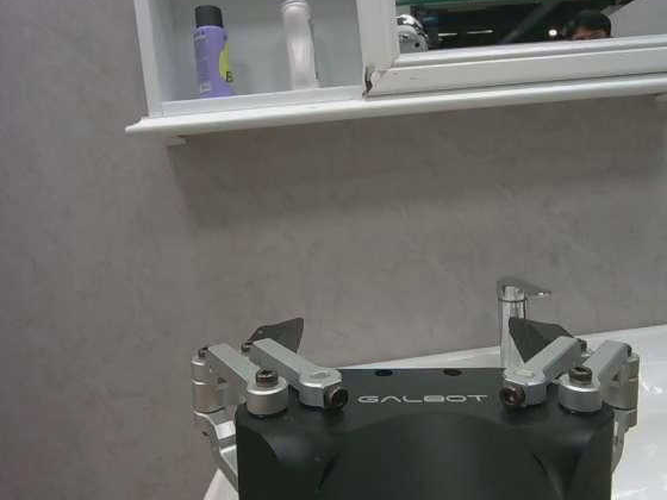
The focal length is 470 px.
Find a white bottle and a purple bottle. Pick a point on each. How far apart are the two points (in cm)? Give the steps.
White bottle: at (294, 8), depth ≈ 60.5 cm
Purple bottle: at (210, 36), depth ≈ 59.4 cm
Difference across the image ≈ 11.3 cm
Depth difference = 60.5 − 59.4 = 1.1 cm
Straight-line distance = √(difference across the image² + depth difference²) = √(11.3² + 1.1²) = 11.4 cm
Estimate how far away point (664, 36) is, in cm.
62.7
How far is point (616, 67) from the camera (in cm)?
61.6
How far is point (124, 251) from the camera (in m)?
0.688
